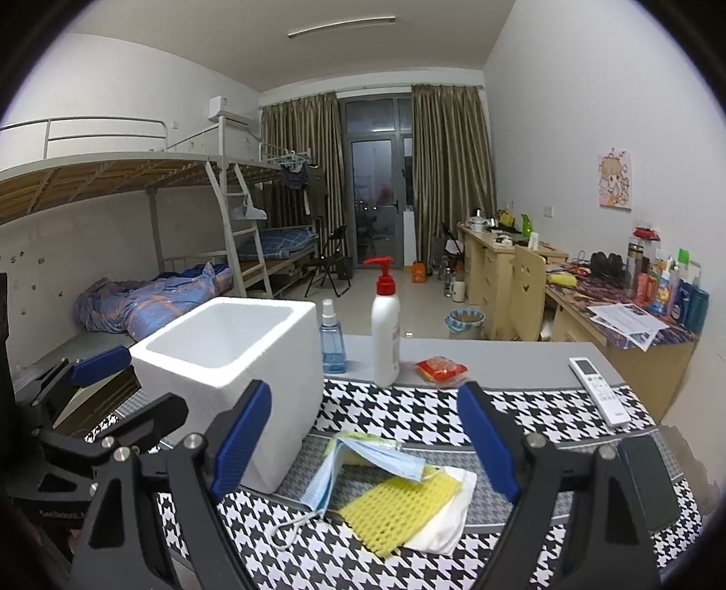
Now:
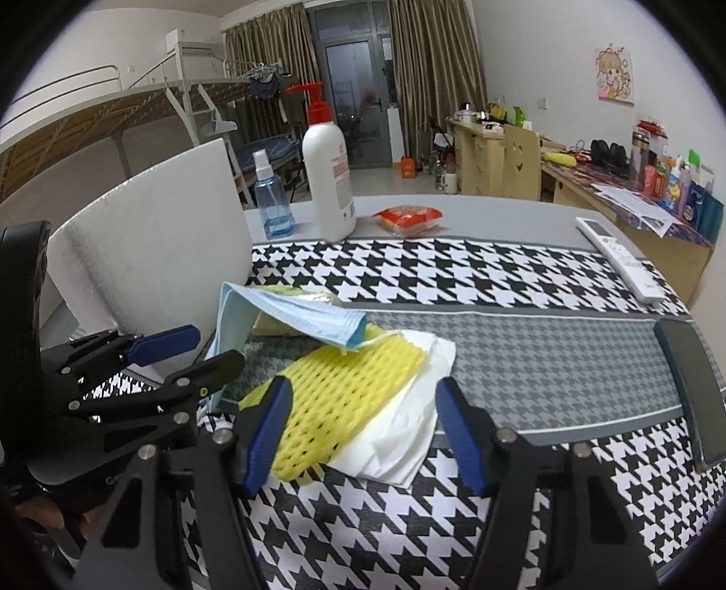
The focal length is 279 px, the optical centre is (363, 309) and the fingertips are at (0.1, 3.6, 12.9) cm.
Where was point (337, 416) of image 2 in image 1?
[413, 519]
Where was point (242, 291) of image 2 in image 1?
[348, 442]
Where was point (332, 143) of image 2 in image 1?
[394, 313]
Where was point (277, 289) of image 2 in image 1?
[359, 436]
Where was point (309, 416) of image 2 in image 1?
[395, 520]
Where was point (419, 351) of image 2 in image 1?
[458, 482]
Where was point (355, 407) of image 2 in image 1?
[423, 514]
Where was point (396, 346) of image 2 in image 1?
[444, 478]
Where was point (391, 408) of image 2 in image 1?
[442, 513]
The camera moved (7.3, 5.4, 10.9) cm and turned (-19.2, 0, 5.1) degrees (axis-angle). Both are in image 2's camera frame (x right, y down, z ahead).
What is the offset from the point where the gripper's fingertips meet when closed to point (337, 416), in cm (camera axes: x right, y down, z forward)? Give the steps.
In image 1: (413, 519)
Lens distortion: too large to triangulate
Estimated depth ≈ 14.4 cm
Right of the camera ≈ -1.4 cm
Down from the camera ≈ 5.8 cm
Offset = (right, down, depth) − fingertips = (-1.4, 5.8, 14.4) − (0.1, 3.6, 12.9) = (-1.5, 2.2, 1.5) cm
Between the fingers? no
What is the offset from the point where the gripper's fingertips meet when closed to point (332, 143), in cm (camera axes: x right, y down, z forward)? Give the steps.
In image 1: (394, 313)
Lens distortion: too large to triangulate
Estimated depth ≈ 26.7 cm
Right of the camera ≈ -3.4 cm
Down from the camera ≈ -18.3 cm
Offset = (right, down, depth) − fingertips = (-3.4, -18.3, 26.7) − (0.1, 3.6, 12.9) = (-3.5, -21.9, 13.8) cm
Between the fingers? no
